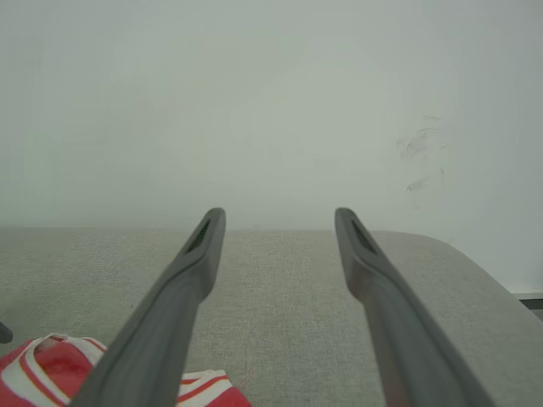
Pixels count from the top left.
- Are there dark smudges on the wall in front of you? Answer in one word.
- Yes
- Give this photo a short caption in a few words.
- Red-and-white striped fabric on a grey surface
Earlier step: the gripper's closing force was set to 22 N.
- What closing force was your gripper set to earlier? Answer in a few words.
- 22 N
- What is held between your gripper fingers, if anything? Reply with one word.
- Nothing
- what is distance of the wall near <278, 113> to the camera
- 21.0 inches.
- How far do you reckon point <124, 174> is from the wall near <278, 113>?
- 13.4 inches.
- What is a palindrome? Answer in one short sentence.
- A palindrome is a word or phrase that reads the same forwards and backwards.
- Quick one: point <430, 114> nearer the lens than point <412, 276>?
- No.
